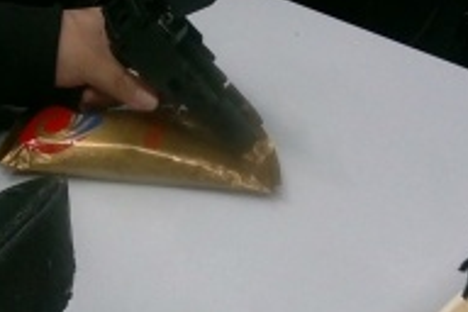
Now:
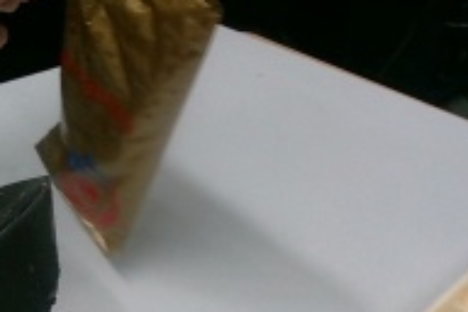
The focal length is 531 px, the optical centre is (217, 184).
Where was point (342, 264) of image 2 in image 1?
[398, 213]
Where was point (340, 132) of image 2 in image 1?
[384, 91]
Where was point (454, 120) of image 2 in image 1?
out of view
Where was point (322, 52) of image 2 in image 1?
hidden
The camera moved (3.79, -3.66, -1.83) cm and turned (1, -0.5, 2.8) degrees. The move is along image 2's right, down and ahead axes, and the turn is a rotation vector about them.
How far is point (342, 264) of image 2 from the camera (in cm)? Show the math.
Same point in image 1: (398, 213)
Lens distortion: small
Without the rotation = (398, 213) rotated by (-1, 0.5, -2.8) degrees = (405, 213)
Disparity in x = 405 − 342 = 63 px
Pixels from centre = 405 − 217 = 188 px
Depth = (focal length × move right − pixels from centre × move ahead) / disparity = (531 × 3.79 − 188 × (-1.83)) / 63 = (2012.49 − (-344.04)) / 63 = 2356.53 / 63 = 37.4 cm
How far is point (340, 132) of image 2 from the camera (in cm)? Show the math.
Same point in image 1: (384, 91)
Lens distortion: small
Without the rotation = (384, 91) rotated by (-1, 0.5, -2.8) degrees = (384, 92)
Disparity in x = 384 − 340 = 44 px
Pixels from centre = 384 − 217 = 167 px
Depth = (focal length × move right − pixels from centre × move ahead) / disparity = (531 × 3.79 − 167 × (-1.83)) / 44 = (2012.49 − (-305.61)) / 44 = 2318.1 / 44 = 52.7 cm
